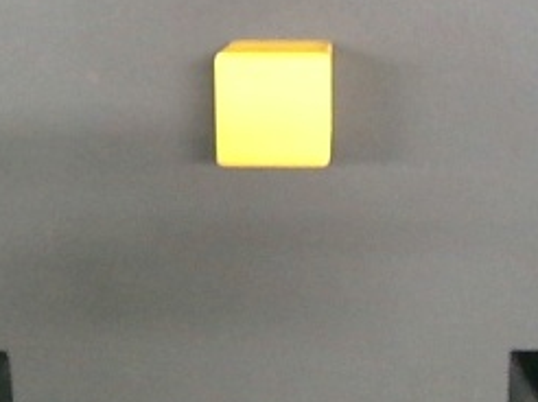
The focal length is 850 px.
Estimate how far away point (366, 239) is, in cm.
42.5
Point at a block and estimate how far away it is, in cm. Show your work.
Location: (272, 79)
Edge pixels: (215, 103), (331, 103)
Size in pixels = 331 - 215 = 116 px
Actual size: about 4.9 cm
Distance = focal length * actual size / size in pixels = 850 * 4.9 / 116 = 35.9 cm
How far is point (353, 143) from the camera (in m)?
0.418
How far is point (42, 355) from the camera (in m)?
0.442
